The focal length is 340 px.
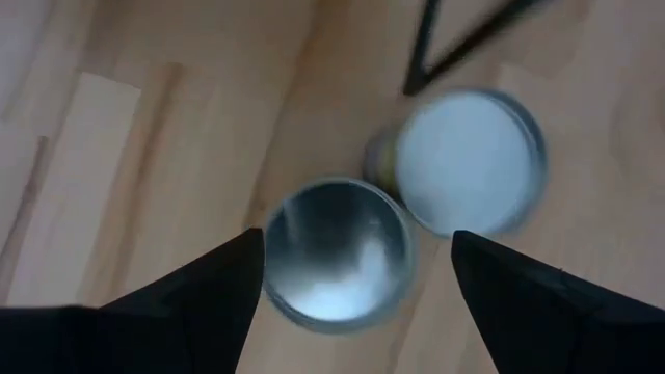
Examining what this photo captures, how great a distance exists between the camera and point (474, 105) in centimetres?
14.6

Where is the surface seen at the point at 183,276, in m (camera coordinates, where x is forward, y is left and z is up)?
(0.070, 0.032, -0.018)

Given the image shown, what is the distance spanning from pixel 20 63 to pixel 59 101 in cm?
3.4

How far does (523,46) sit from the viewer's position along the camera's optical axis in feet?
0.794

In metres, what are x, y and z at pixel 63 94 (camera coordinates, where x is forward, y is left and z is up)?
(0.224, 0.182, 0.065)

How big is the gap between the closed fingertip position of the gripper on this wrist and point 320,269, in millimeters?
43

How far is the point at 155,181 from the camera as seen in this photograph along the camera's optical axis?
0.230 m

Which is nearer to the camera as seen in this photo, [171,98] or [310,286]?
[310,286]

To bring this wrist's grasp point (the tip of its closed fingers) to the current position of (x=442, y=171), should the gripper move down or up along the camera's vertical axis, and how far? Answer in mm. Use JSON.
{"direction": "up", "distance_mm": 27}

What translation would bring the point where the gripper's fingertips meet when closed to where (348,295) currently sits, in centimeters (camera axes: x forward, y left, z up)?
(3.9, 0.4, -2.8)

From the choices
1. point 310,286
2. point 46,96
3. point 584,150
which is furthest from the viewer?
point 584,150

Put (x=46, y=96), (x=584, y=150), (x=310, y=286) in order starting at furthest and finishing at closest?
(x=584, y=150), (x=46, y=96), (x=310, y=286)

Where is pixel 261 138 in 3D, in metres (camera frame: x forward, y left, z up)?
(0.233, 0.051, 0.036)

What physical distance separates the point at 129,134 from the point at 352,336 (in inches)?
8.30

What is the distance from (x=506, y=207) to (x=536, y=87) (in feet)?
0.474

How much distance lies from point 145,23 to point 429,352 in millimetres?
307

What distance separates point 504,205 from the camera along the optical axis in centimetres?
14.9

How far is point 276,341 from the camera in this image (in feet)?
0.786

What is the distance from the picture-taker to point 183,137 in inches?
9.06

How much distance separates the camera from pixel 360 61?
235 mm

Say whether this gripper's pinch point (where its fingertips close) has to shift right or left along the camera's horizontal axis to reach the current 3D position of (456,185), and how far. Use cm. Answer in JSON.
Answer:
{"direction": "right", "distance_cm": 4.3}

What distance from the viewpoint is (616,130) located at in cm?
25.0

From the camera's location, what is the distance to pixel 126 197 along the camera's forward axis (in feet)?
0.753

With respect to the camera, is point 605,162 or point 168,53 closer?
point 168,53

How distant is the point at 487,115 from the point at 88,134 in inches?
9.73

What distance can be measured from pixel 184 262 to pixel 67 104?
0.434 ft

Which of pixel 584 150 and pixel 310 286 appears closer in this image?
pixel 310 286
